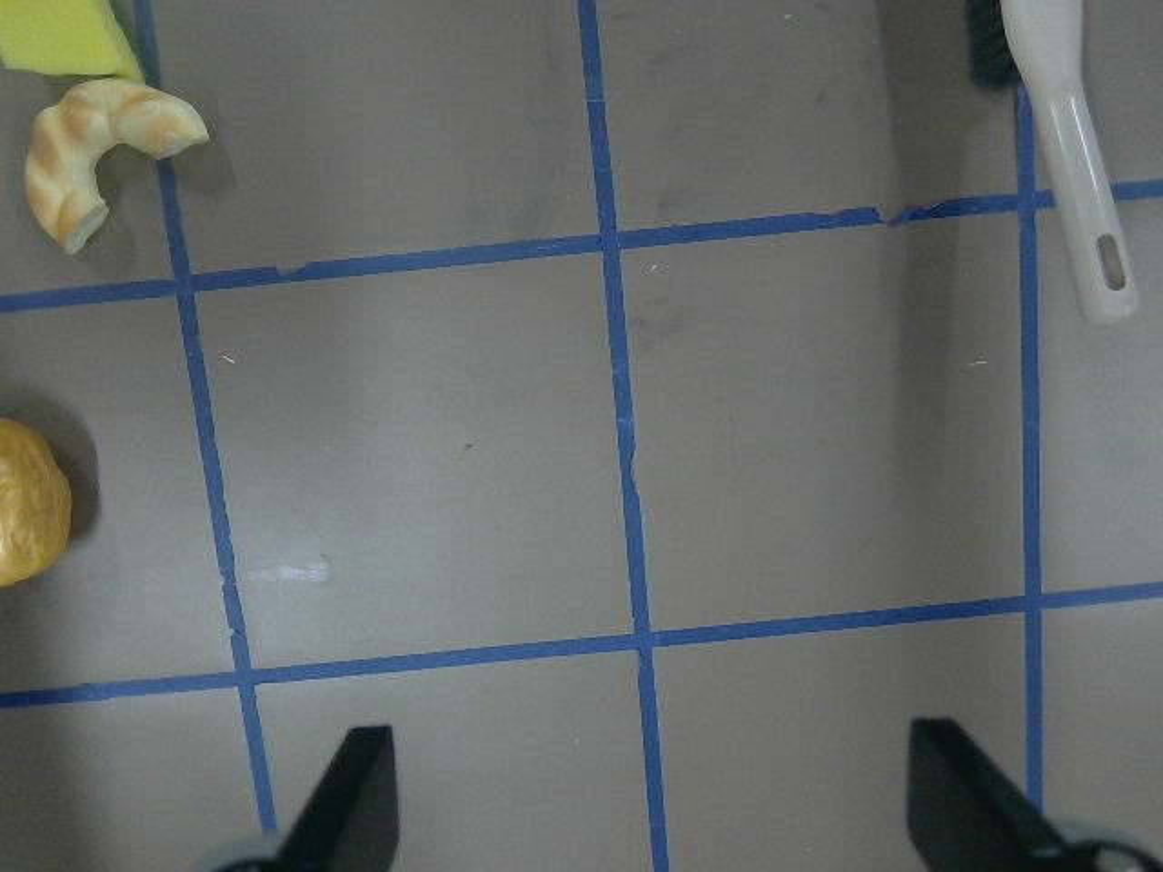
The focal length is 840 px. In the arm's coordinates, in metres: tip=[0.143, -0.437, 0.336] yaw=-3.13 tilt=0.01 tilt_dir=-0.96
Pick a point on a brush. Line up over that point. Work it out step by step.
Brush: at (1023, 40)
Going straight down, the gripper lands at: (611, 485)
Offset right in the image ≈ 0.206 m
Offset up in the image ≈ 0.230 m
Image right, in the arm's axes = (cos(yaw), sin(yaw)) = (cos(-3.13), sin(-3.13)) = (-1.000, -0.012)
Image up, in the arm's axes = (-sin(yaw), cos(yaw)) = (0.012, -1.000)
Move = offset right · image right + offset up · image up = 0.206 · (-1.000, -0.012) + 0.230 · (0.012, -1.000) = (-0.203, -0.232) m
Target = tip + move = (0.143, -0.437) + (-0.203, -0.232) = (-0.060, -0.669) m
Distance to move = √((-0.203)² + (-0.232)²) = 0.308 m
Lined up before the move (within 0.02 m)? 0.308 ≥ 0.02, so no
